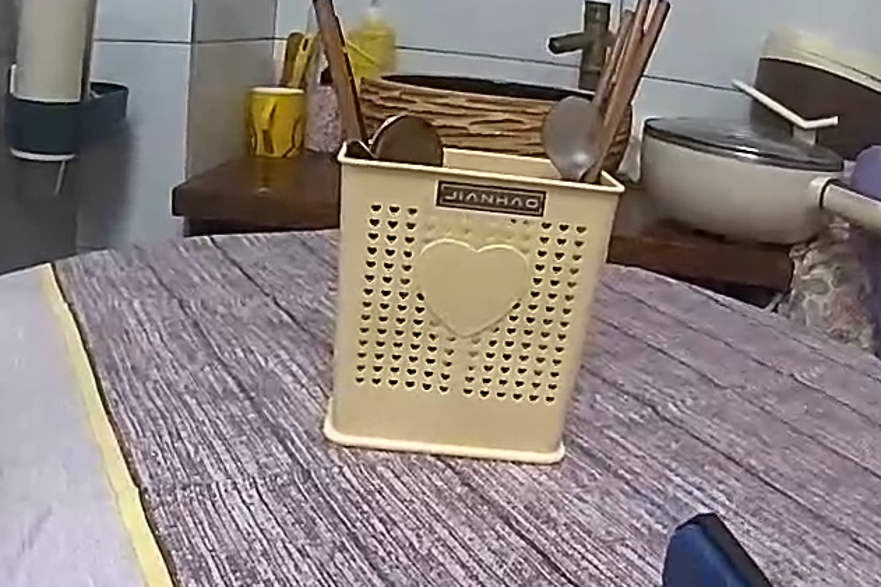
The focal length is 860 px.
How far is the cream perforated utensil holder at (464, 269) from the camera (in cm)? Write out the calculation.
Actual size ≈ 13.0 cm
Opposite edges: (338, 292), (589, 314)
Size in pixels = √((589 - 338)² + (314 - 292)²) = 252 px
Depth = focal length · actual size / size in pixels = 860 · 13.0 / 252 = 44.4 cm
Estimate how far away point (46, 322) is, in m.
0.585
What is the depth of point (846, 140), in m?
1.049
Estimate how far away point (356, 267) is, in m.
0.426
